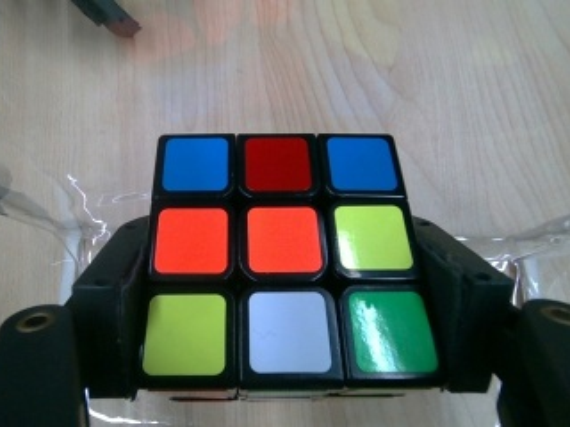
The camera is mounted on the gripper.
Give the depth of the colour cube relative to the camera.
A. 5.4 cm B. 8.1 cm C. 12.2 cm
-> B.
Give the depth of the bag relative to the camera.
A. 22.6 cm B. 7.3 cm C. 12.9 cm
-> A.
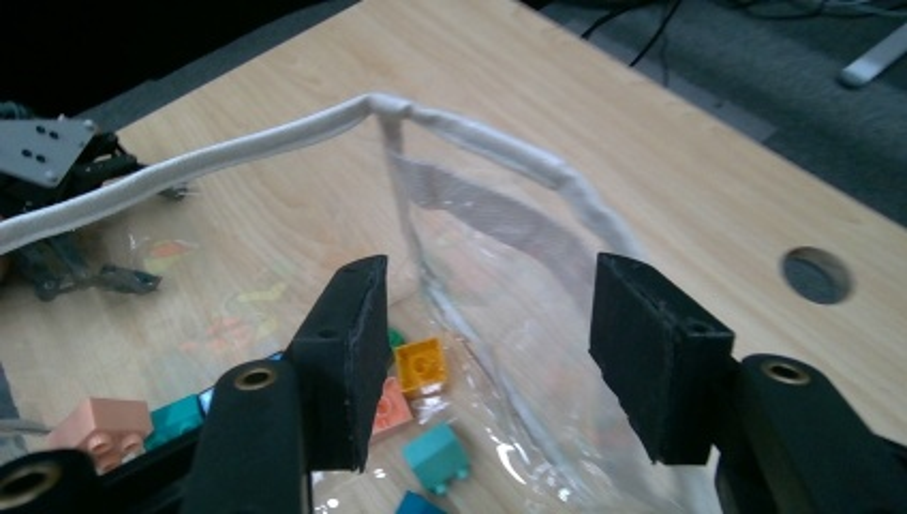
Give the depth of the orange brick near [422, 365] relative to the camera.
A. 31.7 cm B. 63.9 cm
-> A.
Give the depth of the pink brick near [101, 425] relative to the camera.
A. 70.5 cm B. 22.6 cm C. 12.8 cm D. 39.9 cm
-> B.
